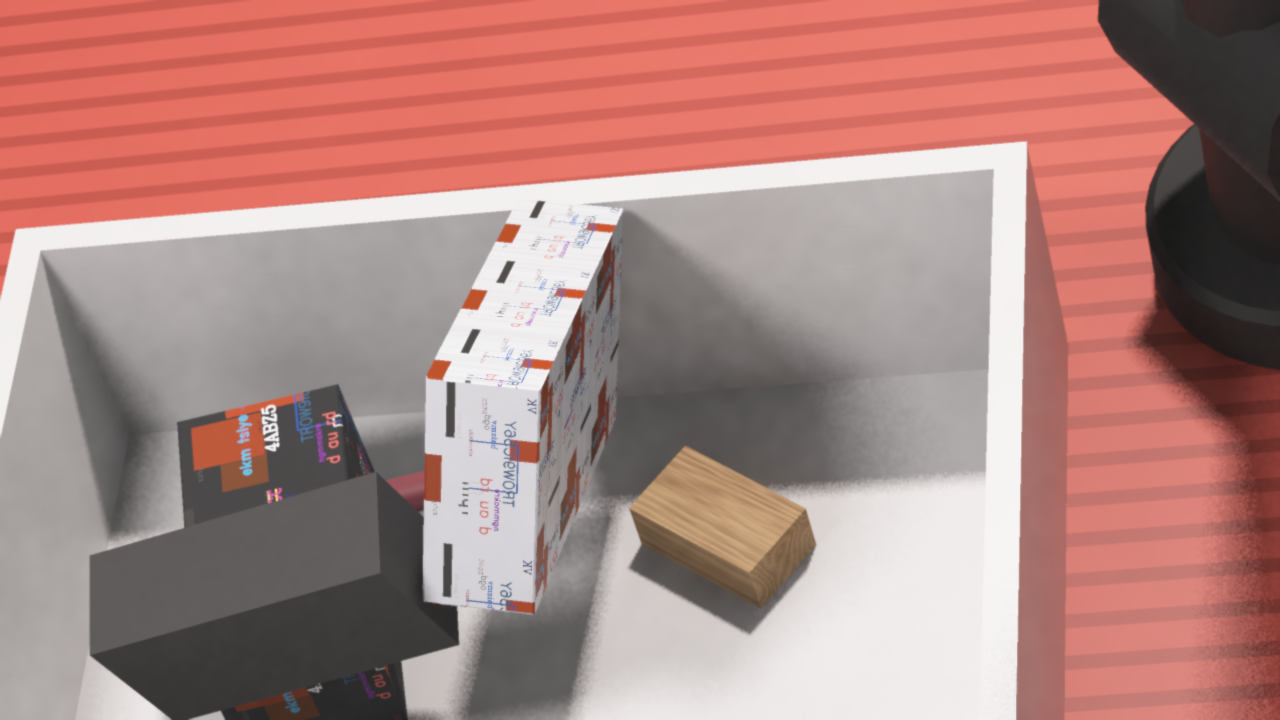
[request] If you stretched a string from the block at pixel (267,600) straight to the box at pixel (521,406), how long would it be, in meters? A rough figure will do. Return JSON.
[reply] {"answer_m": 0.1}
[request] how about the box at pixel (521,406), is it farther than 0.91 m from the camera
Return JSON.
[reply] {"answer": true}
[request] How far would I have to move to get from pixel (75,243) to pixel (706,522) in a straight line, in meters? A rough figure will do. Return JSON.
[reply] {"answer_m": 0.3}
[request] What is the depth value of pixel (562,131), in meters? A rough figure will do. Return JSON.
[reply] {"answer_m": 1.8}
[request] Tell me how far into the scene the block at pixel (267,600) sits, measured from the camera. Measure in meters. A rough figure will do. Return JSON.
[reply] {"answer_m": 1.5}
